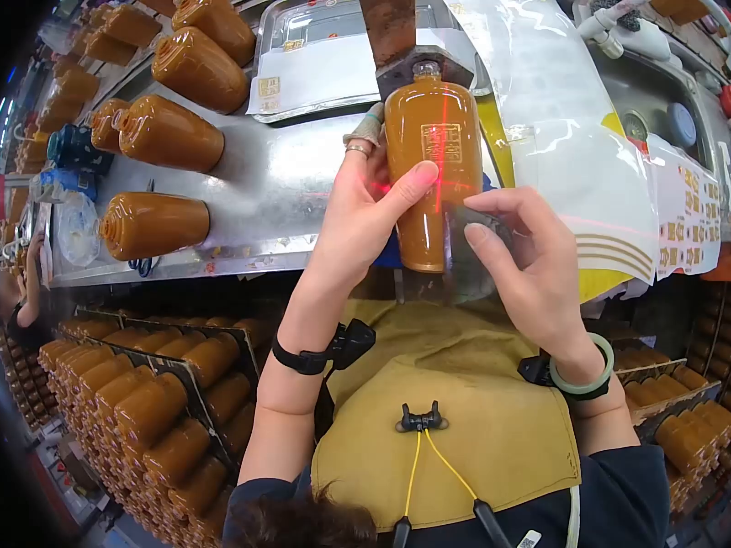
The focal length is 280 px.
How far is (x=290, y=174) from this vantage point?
352 mm

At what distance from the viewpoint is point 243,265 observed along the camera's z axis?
379 millimetres

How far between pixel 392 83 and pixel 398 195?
131mm

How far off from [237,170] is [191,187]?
103 mm

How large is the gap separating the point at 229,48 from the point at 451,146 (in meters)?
0.366

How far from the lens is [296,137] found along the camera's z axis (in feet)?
1.123

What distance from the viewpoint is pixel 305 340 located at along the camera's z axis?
260mm

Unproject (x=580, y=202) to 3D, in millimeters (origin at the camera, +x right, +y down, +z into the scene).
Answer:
(272, -92, 274)

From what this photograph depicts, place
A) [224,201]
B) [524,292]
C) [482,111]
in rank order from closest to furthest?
[524,292]
[482,111]
[224,201]

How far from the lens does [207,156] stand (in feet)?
1.101

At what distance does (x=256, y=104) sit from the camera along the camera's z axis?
1.078 feet

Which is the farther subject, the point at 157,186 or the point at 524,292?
the point at 157,186

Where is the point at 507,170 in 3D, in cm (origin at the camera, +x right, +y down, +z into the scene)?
(17.0, -12.6, 29.3)

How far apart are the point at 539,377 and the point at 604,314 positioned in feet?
3.663

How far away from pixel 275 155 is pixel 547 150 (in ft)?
1.187

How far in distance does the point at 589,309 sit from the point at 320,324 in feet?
3.967

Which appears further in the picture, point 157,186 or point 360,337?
point 157,186

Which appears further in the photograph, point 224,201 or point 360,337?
point 224,201

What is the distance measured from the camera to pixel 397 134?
0.213 metres

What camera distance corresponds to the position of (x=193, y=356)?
0.549 metres

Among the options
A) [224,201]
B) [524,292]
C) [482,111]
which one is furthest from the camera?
[224,201]

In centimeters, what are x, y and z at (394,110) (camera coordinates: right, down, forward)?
(2.1, -13.7, 20.6)

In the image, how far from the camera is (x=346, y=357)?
312mm
